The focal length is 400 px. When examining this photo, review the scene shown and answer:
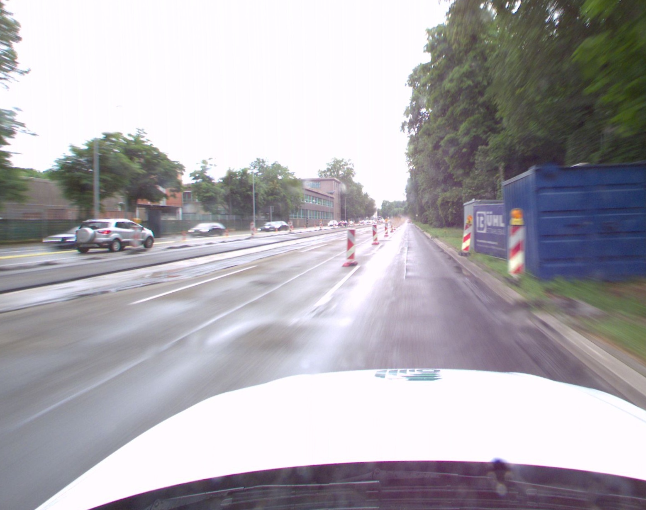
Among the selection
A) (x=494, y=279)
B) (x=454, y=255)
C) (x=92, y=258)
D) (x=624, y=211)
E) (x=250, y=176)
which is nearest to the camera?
(x=624, y=211)

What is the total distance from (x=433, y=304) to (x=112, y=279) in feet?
29.9

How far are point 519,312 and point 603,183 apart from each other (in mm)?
3457

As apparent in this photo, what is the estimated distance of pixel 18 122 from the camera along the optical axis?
2936 cm

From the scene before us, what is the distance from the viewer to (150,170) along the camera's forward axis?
42811 mm

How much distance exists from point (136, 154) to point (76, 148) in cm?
813

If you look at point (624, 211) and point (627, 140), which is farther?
point (627, 140)

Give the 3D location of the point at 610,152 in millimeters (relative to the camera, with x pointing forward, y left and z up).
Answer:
(10599, -8735, 3019)

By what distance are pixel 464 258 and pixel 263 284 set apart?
6.83m

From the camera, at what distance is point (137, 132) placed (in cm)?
4540

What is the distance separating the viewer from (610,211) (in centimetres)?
717

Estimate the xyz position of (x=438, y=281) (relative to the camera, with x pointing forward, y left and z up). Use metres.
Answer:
(9.52, -2.84, -0.65)

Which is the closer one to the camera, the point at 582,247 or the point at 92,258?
the point at 582,247

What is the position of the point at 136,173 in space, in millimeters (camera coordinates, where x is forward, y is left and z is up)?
(43060, 17595, 8096)

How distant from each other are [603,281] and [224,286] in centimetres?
825

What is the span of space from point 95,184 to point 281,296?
30.7 metres

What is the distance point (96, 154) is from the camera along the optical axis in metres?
36.9

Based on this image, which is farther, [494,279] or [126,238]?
[126,238]

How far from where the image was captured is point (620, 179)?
23.1 feet

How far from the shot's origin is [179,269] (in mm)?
13791

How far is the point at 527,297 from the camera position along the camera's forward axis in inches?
255

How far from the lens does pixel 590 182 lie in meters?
7.18

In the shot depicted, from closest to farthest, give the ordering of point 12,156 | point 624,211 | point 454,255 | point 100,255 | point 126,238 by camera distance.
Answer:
point 624,211 → point 454,255 → point 100,255 → point 126,238 → point 12,156
